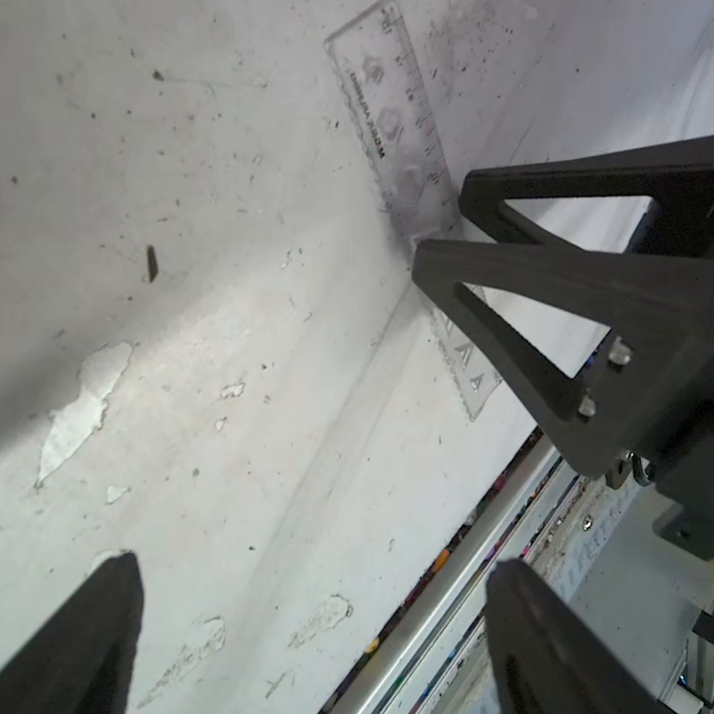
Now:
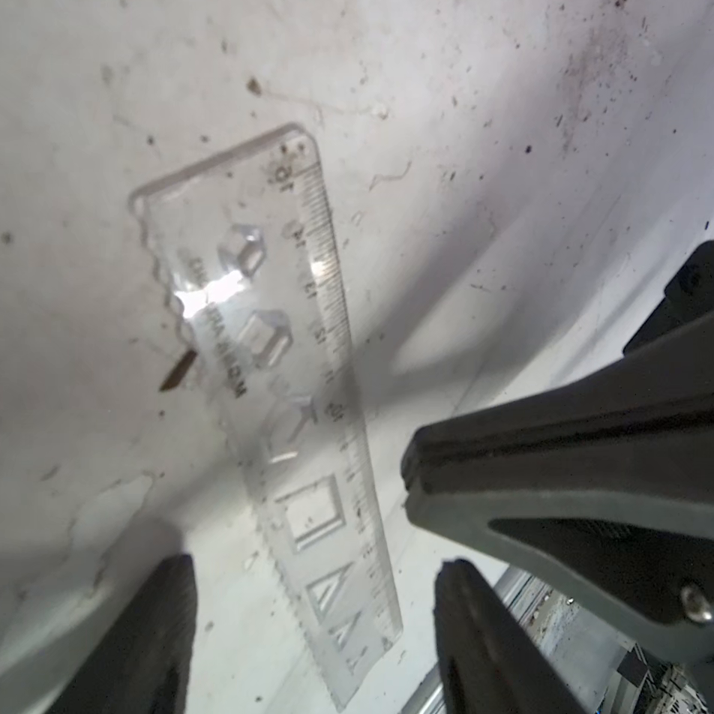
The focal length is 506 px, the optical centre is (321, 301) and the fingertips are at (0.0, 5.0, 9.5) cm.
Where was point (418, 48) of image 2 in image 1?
[282, 35]
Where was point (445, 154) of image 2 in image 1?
[326, 108]
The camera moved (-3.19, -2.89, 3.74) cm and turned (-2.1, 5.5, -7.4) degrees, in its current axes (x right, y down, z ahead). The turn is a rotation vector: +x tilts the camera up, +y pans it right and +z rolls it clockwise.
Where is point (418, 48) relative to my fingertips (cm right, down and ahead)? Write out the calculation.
In image 1: (282, 35)
Lens distortion: small
Without the rotation = (282, 35) rotated by (2.1, -5.5, 7.4) degrees = (269, 2)
Disparity in x = 269 - 418 = -149 px
Pixels from centre = 269 - 321 = -52 px
Depth = (focal length * move right - pixels from centre * move ahead) / disparity = (506 * (-3.19) - (-52) * 3.74) / (-149) = (-1614.14 - (-194.48)) / (-149) = -1419.66 / (-149) = 9.5 cm
Right of the camera ≈ 1.8 cm
Down from the camera ≈ -4.5 cm
Offset = (right, down, depth) - fingertips = (1.8, -4.5, 9.5) - (0.0, 5.0, 9.5) = (1.8, -9.5, 0.0) cm
Between the fingers? no
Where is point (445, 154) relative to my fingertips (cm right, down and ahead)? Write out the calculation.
In image 1: (326, 108)
Lens distortion: small
Without the rotation = (326, 108) rotated by (2.1, -5.5, 7.4) degrees = (304, 85)
Disparity in x = 304 - 445 = -141 px
Pixels from centre = 304 - 321 = -17 px
Depth = (focal length * move right - pixels from centre * move ahead) / disparity = (506 * (-3.19) - (-17) * 3.74) / (-141) = (-1614.14 - (-63.58)) / (-141) = -1550.56 / (-141) = 11.0 cm
Right of the camera ≈ 2.7 cm
Down from the camera ≈ -3.0 cm
Offset = (right, down, depth) - fingertips = (2.7, -3.0, 11.0) - (0.0, 5.0, 9.5) = (2.7, -8.0, 1.5) cm
Between the fingers? no
